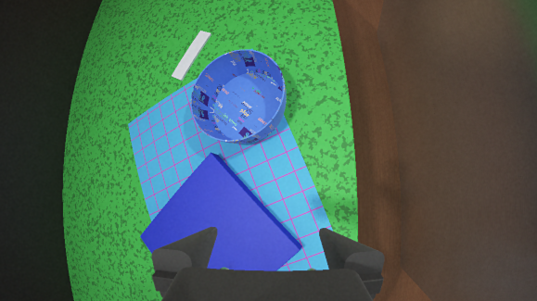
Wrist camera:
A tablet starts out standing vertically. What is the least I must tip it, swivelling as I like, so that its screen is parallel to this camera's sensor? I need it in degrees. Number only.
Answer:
73
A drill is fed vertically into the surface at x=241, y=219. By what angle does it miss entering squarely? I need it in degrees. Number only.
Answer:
0
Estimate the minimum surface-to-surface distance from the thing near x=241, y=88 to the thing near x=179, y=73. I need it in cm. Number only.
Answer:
9.4
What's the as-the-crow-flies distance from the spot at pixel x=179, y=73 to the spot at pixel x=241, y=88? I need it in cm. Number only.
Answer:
14.8
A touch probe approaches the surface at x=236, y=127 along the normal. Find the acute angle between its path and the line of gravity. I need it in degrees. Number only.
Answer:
0
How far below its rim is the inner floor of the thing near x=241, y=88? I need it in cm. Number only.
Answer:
6.0
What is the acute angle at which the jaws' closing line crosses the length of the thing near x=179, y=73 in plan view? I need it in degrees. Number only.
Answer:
61
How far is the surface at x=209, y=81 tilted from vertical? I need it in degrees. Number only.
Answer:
9
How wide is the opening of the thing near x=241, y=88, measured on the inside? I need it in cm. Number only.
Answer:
14.4
